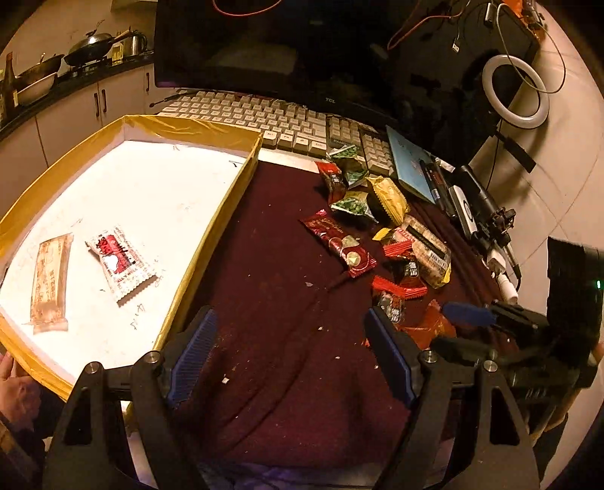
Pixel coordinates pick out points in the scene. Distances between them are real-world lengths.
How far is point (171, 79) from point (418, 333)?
0.550 m

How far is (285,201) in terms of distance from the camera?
0.252 metres

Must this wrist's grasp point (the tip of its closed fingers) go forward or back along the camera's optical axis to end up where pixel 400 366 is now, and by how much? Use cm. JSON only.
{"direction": "back", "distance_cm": 5.8}

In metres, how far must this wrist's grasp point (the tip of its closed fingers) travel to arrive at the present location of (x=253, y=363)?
0.049

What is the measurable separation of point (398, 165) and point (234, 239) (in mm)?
270

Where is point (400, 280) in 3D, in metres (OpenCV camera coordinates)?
(0.103, 0.030, 0.206)

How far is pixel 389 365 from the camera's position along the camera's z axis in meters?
0.083

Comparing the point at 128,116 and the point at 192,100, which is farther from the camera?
the point at 192,100

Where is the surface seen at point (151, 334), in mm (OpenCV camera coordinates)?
(-93, 57, 128)

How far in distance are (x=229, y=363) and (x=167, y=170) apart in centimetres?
22.4

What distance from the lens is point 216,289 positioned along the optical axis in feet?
0.550

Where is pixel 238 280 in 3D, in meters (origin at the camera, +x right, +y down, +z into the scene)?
(-0.042, 0.025, 0.177)

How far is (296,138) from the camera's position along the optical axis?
312 millimetres

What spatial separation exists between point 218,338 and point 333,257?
125 mm

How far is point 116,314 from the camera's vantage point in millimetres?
126

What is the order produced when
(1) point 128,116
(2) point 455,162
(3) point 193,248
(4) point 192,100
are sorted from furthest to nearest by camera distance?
1. (2) point 455,162
2. (4) point 192,100
3. (1) point 128,116
4. (3) point 193,248

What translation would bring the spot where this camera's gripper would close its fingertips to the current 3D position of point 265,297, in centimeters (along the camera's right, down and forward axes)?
(-2.0, 0.2, 4.3)

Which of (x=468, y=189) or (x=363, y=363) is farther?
(x=468, y=189)

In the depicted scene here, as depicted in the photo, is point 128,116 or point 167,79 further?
point 167,79

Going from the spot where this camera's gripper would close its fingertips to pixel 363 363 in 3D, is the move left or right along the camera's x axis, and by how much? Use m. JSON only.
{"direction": "right", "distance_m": 0.053}

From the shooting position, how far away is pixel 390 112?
0.362 m

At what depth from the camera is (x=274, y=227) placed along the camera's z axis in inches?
8.76

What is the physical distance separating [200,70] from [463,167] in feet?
1.685

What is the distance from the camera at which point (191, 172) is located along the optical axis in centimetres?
24.6

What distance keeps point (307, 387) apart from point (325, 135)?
0.352 metres

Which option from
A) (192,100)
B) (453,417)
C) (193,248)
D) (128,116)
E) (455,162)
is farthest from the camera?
(455,162)

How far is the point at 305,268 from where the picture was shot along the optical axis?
0.200 m
